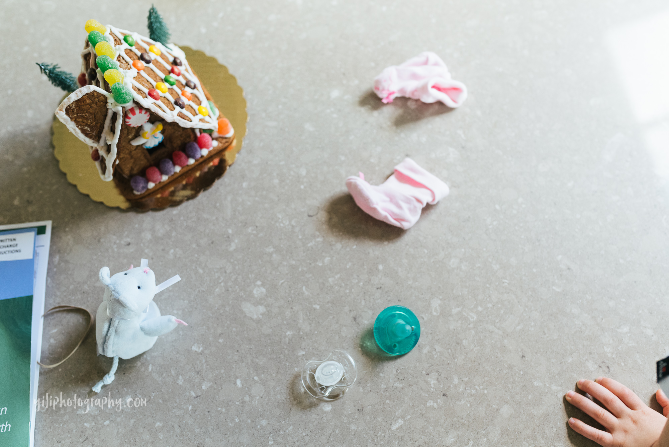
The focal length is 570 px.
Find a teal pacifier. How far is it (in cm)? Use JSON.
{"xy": [396, 330], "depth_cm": 46.1}
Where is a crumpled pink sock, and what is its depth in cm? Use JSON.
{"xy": [398, 194], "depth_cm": 50.2}
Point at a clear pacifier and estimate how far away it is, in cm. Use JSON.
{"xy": [329, 375], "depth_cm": 46.3}
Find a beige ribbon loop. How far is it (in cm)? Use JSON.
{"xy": [80, 341], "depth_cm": 47.1}
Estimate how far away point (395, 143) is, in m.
0.537
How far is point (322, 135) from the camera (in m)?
0.539
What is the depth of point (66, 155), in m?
0.515
